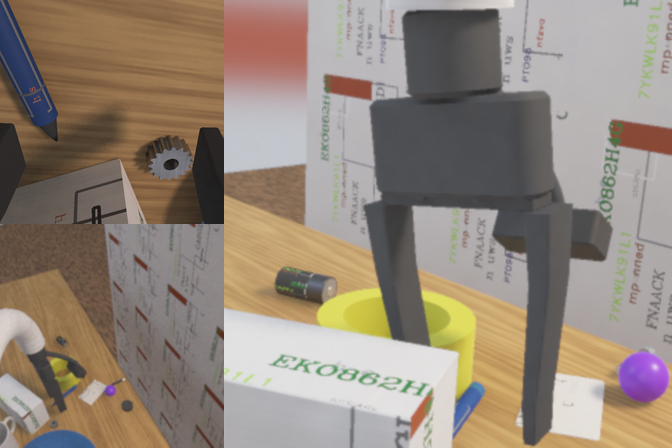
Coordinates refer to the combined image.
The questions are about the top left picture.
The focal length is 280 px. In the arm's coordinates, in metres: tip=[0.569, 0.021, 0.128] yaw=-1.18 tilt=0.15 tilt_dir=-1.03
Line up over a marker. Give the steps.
Marker: pixel (15, 57)
Going straight down, the gripper lands at: (103, 98)
Gap right in the image: about -0.034 m
Gap up in the image: about 0.029 m
Image right, in the arm's axes = (cos(yaw), sin(yaw)) = (cos(-1.18), sin(-1.18)) = (0.381, -0.925)
Image up, in the arm's axes = (-sin(yaw), cos(yaw)) = (0.925, 0.381)
Move = gap right * image right + gap up * image up = -0.034 * (0.381, -0.925) + 0.029 * (0.925, 0.381) = (0.014, 0.042) m
Target = tip + move = (0.569, 0.021) + (0.014, 0.042) = (0.583, 0.063) m
Distance to move = sqrt(0.014^2 + 0.042^2) = 0.044 m
Lined up already (within 0.02 m)? 0.044 >= 0.02, so no
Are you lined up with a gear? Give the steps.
Gear: pixel (167, 152)
Going straight down, the gripper lands at: (103, 98)
Gap right in the image: about 0.032 m
Gap up in the image: about -0.029 m
Image right, in the arm's axes = (cos(yaw), sin(yaw)) = (cos(-1.18), sin(-1.18)) = (0.381, -0.925)
Image up, in the arm's axes = (-sin(yaw), cos(yaw)) = (0.925, 0.381)
Move = gap right * image right + gap up * image up = 0.032 * (0.381, -0.925) + (-0.029) * (0.925, 0.381) = (-0.015, -0.041) m
Target = tip + move = (0.569, 0.021) + (-0.015, -0.041) = (0.554, -0.020) m
Distance to move = sqrt((-0.015)^2 + (-0.041)^2) = 0.044 m
Lined up (within 0.02 m)? 0.044 >= 0.02, so no
